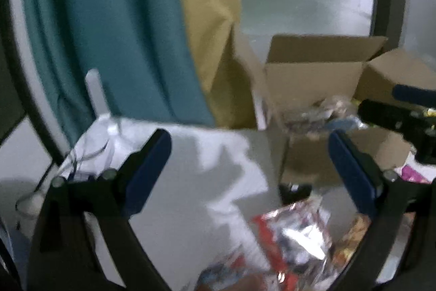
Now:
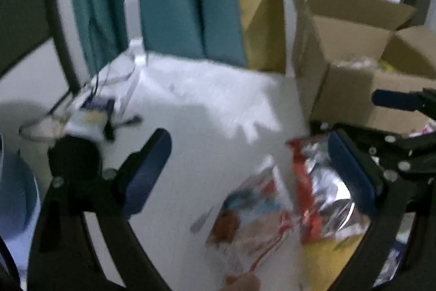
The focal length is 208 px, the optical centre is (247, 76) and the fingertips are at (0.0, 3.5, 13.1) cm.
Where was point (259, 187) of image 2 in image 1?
[229, 262]
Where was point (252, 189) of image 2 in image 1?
[223, 264]
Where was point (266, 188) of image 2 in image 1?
[235, 263]
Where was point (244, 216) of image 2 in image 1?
[217, 288]
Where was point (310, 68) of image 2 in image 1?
[274, 132]
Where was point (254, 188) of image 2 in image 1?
[224, 263]
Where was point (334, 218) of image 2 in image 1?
[307, 274]
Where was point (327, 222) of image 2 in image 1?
[302, 279]
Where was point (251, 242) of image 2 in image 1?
out of view
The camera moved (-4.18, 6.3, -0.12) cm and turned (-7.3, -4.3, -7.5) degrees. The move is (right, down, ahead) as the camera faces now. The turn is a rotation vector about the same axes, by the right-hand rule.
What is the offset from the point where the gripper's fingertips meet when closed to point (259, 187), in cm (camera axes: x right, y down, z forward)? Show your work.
Match in image 1: (229, 262)
Lens distortion: too large to triangulate
Estimated depth ≈ 17.3 cm
Right of the camera ≈ 1.1 cm
Down from the camera ≈ 10.3 cm
From the fingertips = (right, down, depth) - fingertips = (1.1, 10.3, 17.3) - (0.0, 3.5, 13.1) = (1.1, 6.8, 4.2) cm
Is that point where the fingertips would close? no
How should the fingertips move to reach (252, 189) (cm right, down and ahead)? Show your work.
Match in image 1: (223, 264)
Lens distortion: too large to triangulate
Estimated depth ≈ 17.0 cm
Right of the camera ≈ 0.4 cm
Down from the camera ≈ 10.4 cm
From the fingertips = (right, down, depth) - fingertips = (0.4, 10.4, 17.0) - (0.0, 3.5, 13.1) = (0.4, 6.9, 3.9) cm
Is that point where the fingertips would close? no
